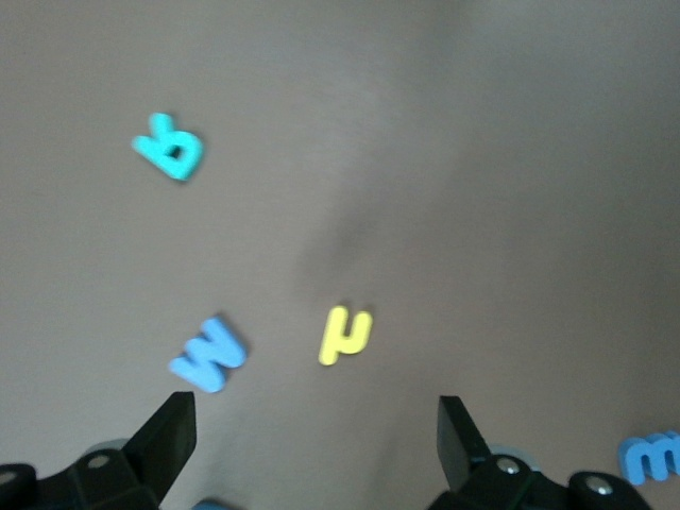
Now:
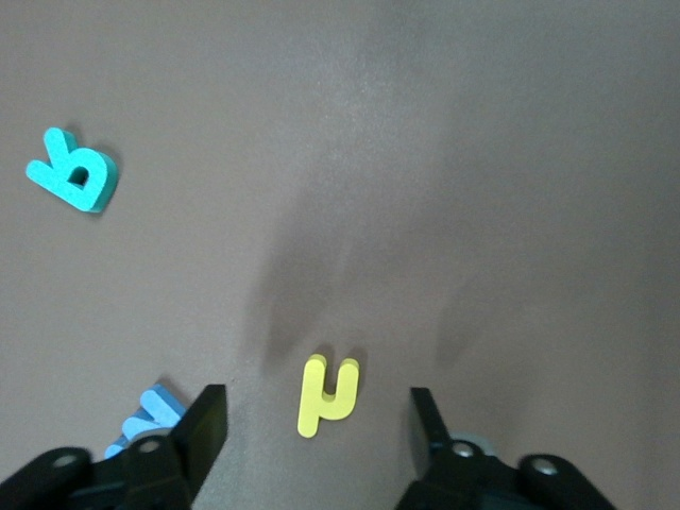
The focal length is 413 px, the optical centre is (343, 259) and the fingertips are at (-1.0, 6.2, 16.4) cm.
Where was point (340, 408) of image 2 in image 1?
[354, 345]
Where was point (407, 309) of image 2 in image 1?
[411, 279]
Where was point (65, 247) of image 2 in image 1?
[156, 204]
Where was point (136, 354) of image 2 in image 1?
[202, 291]
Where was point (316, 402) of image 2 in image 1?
[335, 340]
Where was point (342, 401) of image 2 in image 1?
[356, 340]
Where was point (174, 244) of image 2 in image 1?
[242, 212]
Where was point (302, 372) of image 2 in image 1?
[326, 318]
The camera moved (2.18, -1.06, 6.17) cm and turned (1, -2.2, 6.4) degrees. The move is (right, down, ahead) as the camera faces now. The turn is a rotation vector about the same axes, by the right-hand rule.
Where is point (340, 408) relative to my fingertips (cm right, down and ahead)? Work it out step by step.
Same point in image 1: (354, 345)
Lens distortion: small
Without the rotation = (354, 345) rotated by (-1, 2.2, -6.4) degrees = (380, 350)
Parallax in y = 350 - 408 = -58 px
Pixels from centre = 350 - 259 = 91 px
Depth = (focal length · move down - pixels from centre · move ahead) / parallax = (413 · (-1.06) - 91 · 6.17) / (-58) = (-437.78 - 561.47) / (-58) = -999.25 / (-58) = 17.2 cm
Right of the camera = (x - centre x) · depth / focal length = (340 - 343) · 17.2 / 413 = -0.1 cm
Down from the camera = (y - centre y) · depth / focal length = (408 - 259) · 17.2 / 413 = 6.2 cm
From the fingertips = (right, down, depth) - fingertips = (-0.1, 6.2, 17.2) - (-1.0, 6.2, 16.4) = (0.9, 0.0, 0.8) cm
Is that point where the fingertips would close? maybe
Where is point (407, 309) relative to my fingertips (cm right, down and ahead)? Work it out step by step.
Same point in image 1: (411, 279)
Lens distortion: small
Without the rotation = (411, 279) rotated by (-1, 2.2, -6.4) degrees = (430, 278)
Parallax in y = 278 - 309 = -31 px
Pixels from centre = 278 - 259 = 19 px
Depth = (focal length · move down - pixels from centre · move ahead) / parallax = (413 · (-1.06) - 19 · 6.17) / (-31) = (-437.78 - 117.23) / (-31) = -555.01 / (-31) = 17.9 cm
Right of the camera = (x - centre x) · depth / focal length = (407 - 343) · 17.9 / 413 = 2.8 cm
Down from the camera = (y - centre y) · depth / focal length = (309 - 259) · 17.9 / 413 = 2.2 cm
From the fingertips = (right, down, depth) - fingertips = (2.8, 2.2, 17.9) - (-1.0, 6.2, 16.4) = (3.8, -4.0, 1.5) cm
Is that point where the fingertips would close? no
